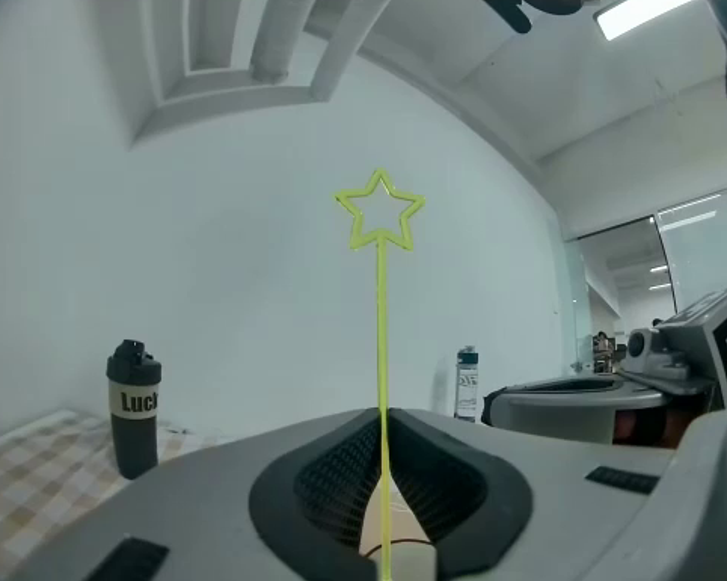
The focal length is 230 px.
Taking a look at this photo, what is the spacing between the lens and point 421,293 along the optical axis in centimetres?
77.3

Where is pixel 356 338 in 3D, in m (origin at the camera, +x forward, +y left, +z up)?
(0.638, 0.020, -0.137)

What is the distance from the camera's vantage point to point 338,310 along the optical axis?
63.0 centimetres

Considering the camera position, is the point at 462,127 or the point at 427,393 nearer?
the point at 427,393

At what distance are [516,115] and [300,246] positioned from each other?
9.421 ft

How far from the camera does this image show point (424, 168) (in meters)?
0.910

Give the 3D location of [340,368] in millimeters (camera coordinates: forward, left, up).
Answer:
(601, 65, -212)

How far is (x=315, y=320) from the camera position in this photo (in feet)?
1.960

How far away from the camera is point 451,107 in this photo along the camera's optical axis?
5.065 feet

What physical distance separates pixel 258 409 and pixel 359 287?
0.420m

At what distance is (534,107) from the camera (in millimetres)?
1662

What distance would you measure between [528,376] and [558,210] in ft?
6.807

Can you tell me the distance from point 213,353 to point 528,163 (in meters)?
3.299

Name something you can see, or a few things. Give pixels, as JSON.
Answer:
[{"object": "star stick", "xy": [380, 344]}]

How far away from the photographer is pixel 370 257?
70.5 centimetres

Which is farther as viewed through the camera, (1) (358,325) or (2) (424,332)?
(2) (424,332)

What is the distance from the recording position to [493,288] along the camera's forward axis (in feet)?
3.232

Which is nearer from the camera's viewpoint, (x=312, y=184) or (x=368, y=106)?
(x=312, y=184)
